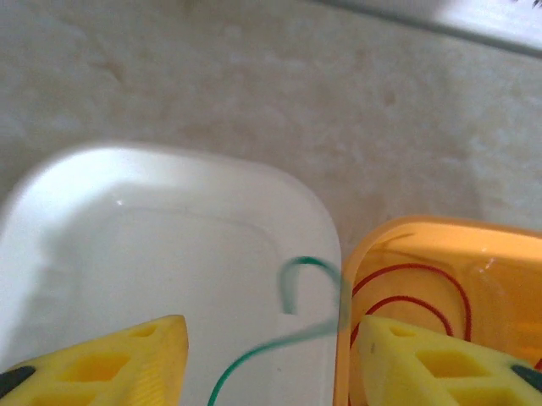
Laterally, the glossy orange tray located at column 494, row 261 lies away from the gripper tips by 156 millimeters to the right.
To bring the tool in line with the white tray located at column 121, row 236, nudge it left.
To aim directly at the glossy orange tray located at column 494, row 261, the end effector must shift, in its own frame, down.
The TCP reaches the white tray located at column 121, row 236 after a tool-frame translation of 96 millimeters to the left, 38 millimeters down and 116 millimeters forward.
